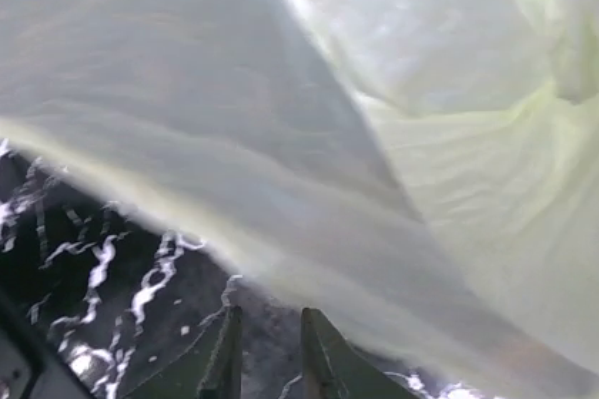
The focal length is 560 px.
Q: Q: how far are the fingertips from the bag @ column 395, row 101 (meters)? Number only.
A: 0.114
